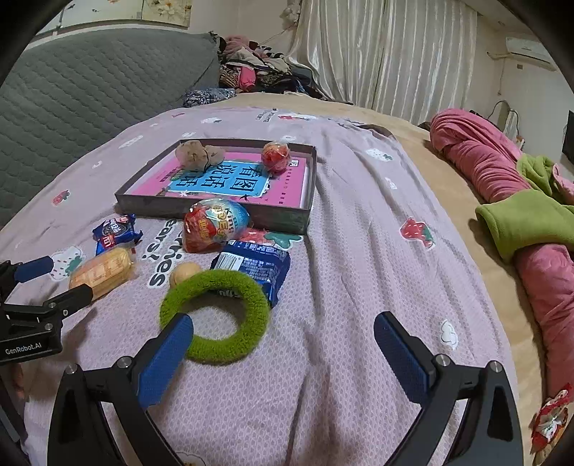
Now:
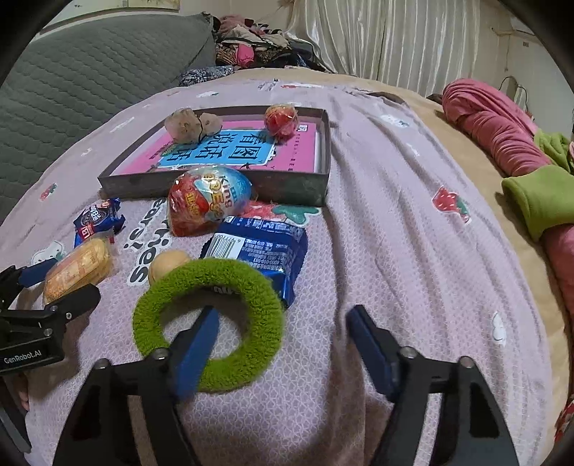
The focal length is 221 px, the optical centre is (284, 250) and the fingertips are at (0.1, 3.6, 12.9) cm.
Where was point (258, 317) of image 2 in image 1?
[252, 308]
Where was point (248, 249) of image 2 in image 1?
[246, 265]
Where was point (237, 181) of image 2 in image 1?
[238, 213]
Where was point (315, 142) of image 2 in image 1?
[303, 177]
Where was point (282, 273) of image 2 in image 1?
[269, 283]
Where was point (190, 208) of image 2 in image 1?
[201, 232]
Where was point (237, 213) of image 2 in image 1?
[237, 237]
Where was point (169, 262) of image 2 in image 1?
[187, 271]
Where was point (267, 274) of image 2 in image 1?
[259, 282]
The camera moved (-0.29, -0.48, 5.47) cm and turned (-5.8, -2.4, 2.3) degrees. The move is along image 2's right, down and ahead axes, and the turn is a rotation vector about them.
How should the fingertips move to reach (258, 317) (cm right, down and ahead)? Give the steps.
In image 1: (252, 308)
Lens distortion: small
Corrected for the turn = (252, 308) rotated by (5.8, 2.4, -2.3) degrees = (264, 285)
Disparity in y = 285 - 317 = -32 px
Pixels from centre = 285 - 250 = 35 px
Depth = (focal length * move down - pixels from centre * move ahead) / disparity = (221 * (-0.48) - 35 * 5.47) / (-32) = (-106.08 - 191.45) / (-32) = -297.53 / (-32) = 9.3 cm
Right of the camera = (x - centre x) * depth / focal length = (258 - 284) * 9.3 / 221 = -1.1 cm
Down from the camera = (y - centre y) * depth / focal length = (317 - 250) * 9.3 / 221 = 2.8 cm
From the fingertips = (right, down, depth) - fingertips = (-1.1, 2.8, 9.3) - (0.1, 3.6, 12.9) = (-1.2, -0.8, -3.6) cm
Between the fingers? maybe
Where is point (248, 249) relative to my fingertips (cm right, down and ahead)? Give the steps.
In image 1: (246, 265)
Lens distortion: small
Corrected for the turn = (246, 265) rotated by (5.8, 2.4, -2.3) degrees = (256, 244)
Disparity in x = 256 - 248 = 8 px, too small to triangulate
Estimated depth ≈ 13.7 cm
Right of the camera = (x - centre x) * depth / focal length = (248 - 284) * 13.7 / 221 = -2.2 cm
Down from the camera = (y - centre y) * depth / focal length = (249 - 250) * 13.7 / 221 = -0.1 cm
From the fingertips = (right, down, depth) - fingertips = (-2.2, -0.1, 13.7) - (0.1, 3.6, 12.9) = (-2.3, -3.7, 0.8) cm
Between the fingers? no
